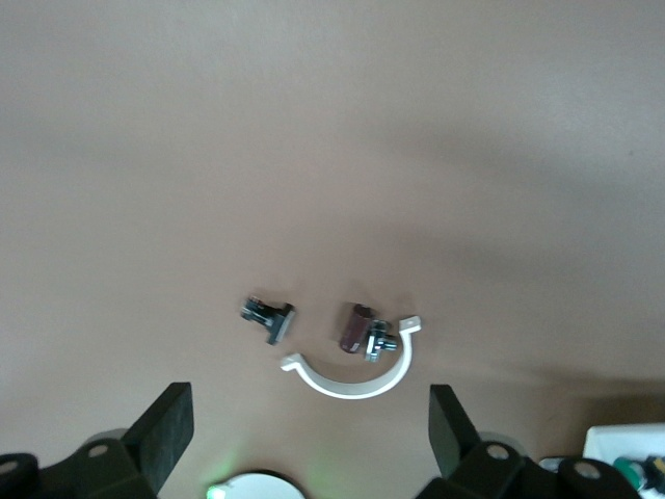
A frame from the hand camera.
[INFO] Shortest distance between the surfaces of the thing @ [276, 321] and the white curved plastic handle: 1.5 in
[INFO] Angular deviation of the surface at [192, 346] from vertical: 90 degrees
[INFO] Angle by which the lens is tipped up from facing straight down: 23 degrees
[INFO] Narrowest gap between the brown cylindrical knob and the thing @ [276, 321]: 2.7 in
